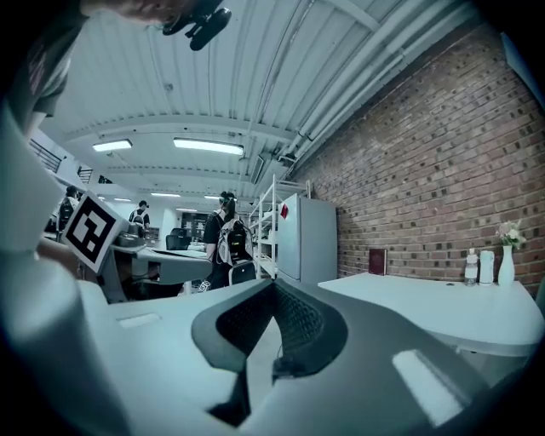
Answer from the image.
**Could you estimate how far pixel (184, 206) is from the camera?**
Pixel (184, 206) sits about 3.89 metres away.

**Could you estimate how far pixel (347, 269) is from the camera?**
Pixel (347, 269) sits about 1.22 metres away.

**Could you estimate how far pixel (341, 122) is from the camera?**
Pixel (341, 122) sits about 1.35 metres away.

**Could you estimate how far pixel (273, 152) is from the camera?**
Pixel (273, 152) sits about 2.53 metres away.

**Could you estimate how far pixel (262, 220) is from the camera?**
Pixel (262, 220) sits about 2.34 metres away.

